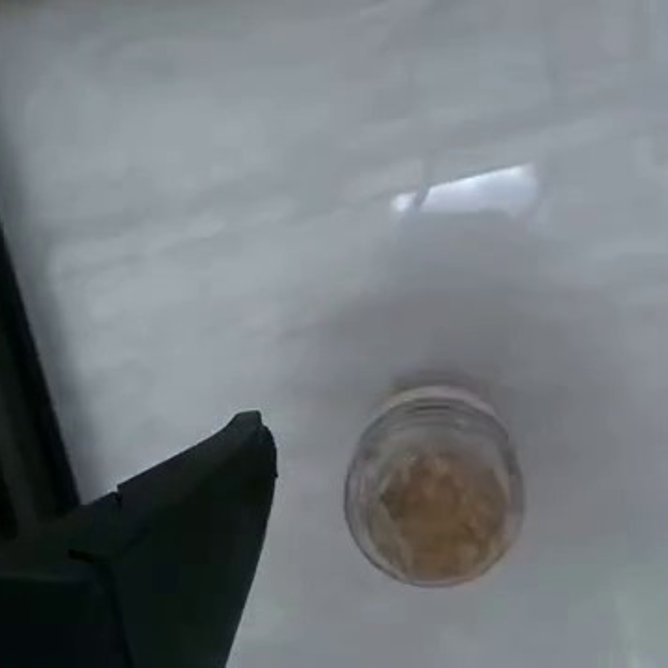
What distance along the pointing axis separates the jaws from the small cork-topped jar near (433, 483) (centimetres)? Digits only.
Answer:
1.0
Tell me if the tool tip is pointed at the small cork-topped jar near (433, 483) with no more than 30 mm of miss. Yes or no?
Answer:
yes
